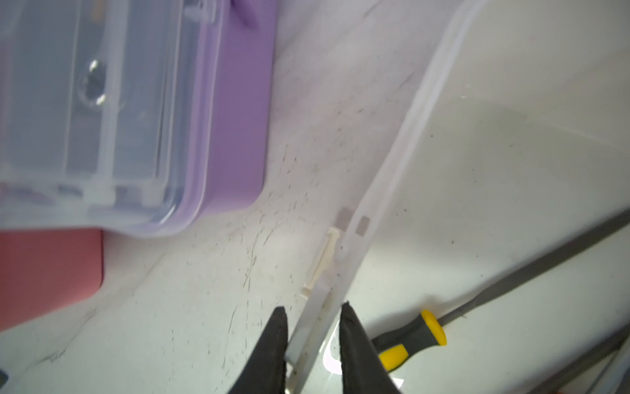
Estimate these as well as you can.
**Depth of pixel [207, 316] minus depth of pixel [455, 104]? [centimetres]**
5.2

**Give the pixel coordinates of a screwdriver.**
[412, 338]

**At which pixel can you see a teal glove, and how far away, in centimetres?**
not found

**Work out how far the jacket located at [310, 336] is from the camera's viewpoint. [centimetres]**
not visible

